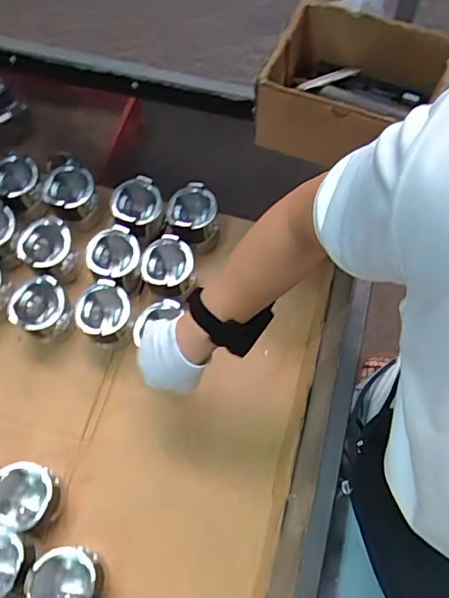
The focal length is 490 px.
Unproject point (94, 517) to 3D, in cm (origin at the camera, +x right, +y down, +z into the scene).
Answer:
(-18.7, 31.5, 69.7)

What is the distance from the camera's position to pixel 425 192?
22.9 cm

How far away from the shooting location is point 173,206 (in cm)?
82.6

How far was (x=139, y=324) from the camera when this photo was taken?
73.5 centimetres

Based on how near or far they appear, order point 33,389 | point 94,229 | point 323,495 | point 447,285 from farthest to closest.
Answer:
1. point 94,229
2. point 33,389
3. point 323,495
4. point 447,285

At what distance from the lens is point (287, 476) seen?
664 millimetres

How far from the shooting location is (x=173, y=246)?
803mm

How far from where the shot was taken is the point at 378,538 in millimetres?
402

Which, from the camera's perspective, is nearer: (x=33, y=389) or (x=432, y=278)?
(x=432, y=278)

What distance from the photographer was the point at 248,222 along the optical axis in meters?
0.91

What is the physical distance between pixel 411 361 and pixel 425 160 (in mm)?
114

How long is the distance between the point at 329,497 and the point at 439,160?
13.16 inches

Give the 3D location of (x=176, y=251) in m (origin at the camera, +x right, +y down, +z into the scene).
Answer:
(-0.078, -0.076, 0.812)

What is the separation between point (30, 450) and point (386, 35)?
0.72 metres

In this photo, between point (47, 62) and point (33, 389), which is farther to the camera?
point (33, 389)

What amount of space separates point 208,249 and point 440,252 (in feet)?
2.08

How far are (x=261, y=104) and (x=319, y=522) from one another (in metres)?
0.43

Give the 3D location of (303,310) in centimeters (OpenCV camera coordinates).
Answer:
(12.8, 1.9, 79.6)

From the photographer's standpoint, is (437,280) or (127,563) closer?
(437,280)

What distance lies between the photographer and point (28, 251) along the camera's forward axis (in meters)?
0.81

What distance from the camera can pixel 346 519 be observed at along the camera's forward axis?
508 millimetres

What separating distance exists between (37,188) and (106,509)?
1.765 feet

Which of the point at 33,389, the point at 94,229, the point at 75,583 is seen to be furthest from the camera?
the point at 94,229
